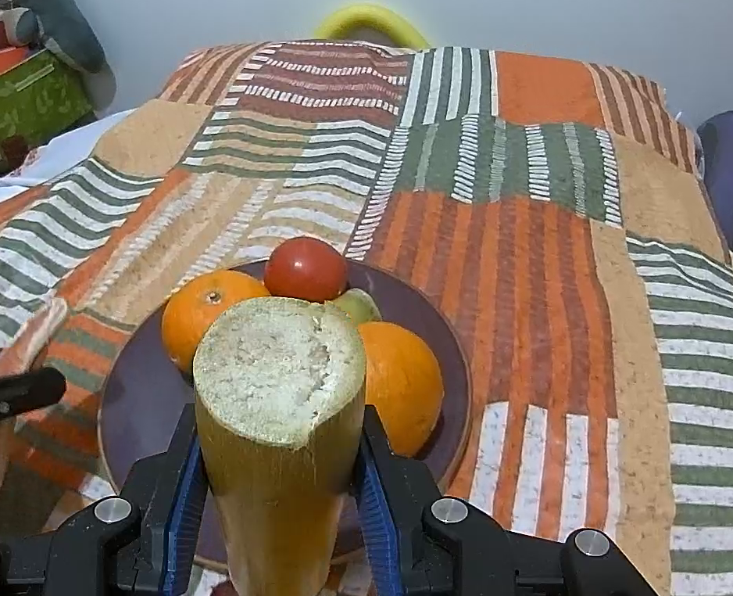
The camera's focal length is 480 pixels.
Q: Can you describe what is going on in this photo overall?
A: A black gripper with blue inner pads holds a thick, pale yellow stalk-like piece with a rough cut end above a dark plate. Orange fruits, a round red item and a partly hidden green item are on the plate. The plate rests on a patchwork-patterned cover with stripes in orange, green, white and brown, with a pale wall behind.
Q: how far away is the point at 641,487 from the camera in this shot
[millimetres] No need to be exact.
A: 203 mm
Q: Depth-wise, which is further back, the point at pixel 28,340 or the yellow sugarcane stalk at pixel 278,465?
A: The point at pixel 28,340
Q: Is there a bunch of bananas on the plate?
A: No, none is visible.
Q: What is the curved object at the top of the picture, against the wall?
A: It is a bright yellow, rounded arch-shaped object, only partly visible behind the patterned cover.
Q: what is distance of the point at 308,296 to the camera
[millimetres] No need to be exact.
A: 258 mm
